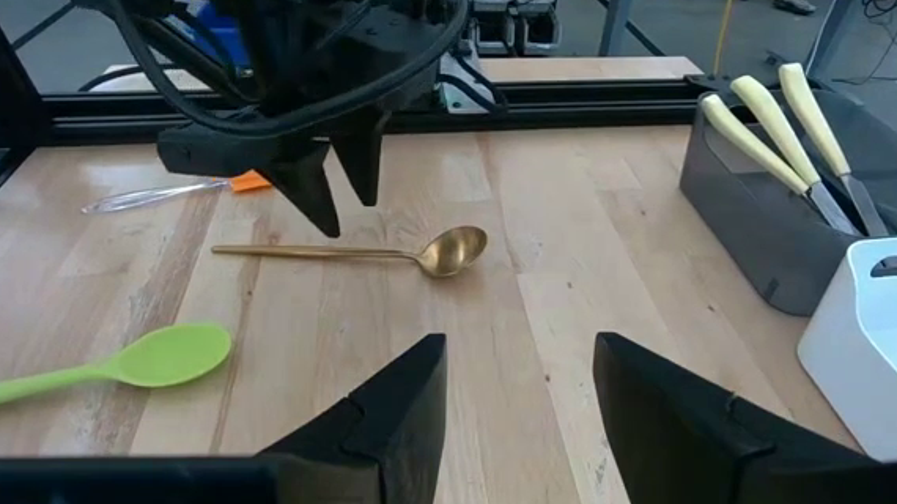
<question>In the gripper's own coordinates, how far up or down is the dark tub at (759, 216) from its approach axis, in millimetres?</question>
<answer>The up/down offset of the dark tub at (759, 216) from the tool axis, in gripper coordinates, is 37 mm down.</answer>
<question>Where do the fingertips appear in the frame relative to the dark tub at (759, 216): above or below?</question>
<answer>The fingertips appear below the dark tub at (759, 216) in the frame.</answer>
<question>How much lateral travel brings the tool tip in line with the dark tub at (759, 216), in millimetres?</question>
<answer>194 mm to the right to line up with the dark tub at (759, 216).</answer>
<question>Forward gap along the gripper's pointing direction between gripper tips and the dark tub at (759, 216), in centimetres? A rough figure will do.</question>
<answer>The dark tub at (759, 216) is 26 cm ahead.</answer>
